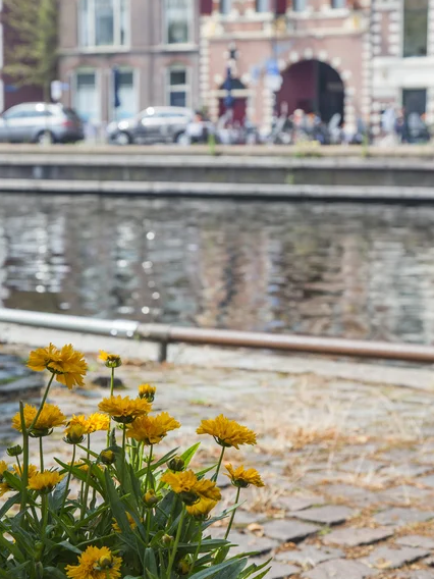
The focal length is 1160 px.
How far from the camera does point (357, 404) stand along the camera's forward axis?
6389 mm

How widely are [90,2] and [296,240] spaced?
30206 millimetres

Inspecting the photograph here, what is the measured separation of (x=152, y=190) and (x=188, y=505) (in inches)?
1126

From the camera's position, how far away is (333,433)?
5.43 m

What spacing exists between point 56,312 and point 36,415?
43.6 ft

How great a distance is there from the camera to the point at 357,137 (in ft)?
118

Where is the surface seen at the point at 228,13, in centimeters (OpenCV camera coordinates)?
(47, -1097, 4638)

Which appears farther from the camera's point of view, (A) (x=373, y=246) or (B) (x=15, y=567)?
(A) (x=373, y=246)

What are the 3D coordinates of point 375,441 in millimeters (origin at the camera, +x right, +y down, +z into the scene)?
(734, 706, 5389)

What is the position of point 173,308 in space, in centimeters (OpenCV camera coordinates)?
(-59, 26, 1594)

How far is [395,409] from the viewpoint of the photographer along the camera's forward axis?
6.23 m

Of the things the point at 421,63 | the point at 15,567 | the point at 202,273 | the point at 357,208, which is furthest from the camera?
the point at 421,63

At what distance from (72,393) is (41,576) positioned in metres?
4.42

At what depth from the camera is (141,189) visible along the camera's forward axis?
3046 centimetres

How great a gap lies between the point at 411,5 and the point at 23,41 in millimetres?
19041

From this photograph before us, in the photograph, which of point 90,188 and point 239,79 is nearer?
point 90,188

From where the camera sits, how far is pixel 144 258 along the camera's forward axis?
2124cm

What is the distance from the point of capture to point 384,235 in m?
23.6

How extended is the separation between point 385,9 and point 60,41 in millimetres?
15227

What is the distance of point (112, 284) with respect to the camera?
18061mm

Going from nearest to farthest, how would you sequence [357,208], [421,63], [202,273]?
[202,273] < [357,208] < [421,63]

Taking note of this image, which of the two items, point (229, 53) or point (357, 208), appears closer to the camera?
point (357, 208)

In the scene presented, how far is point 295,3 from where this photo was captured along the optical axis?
45198mm
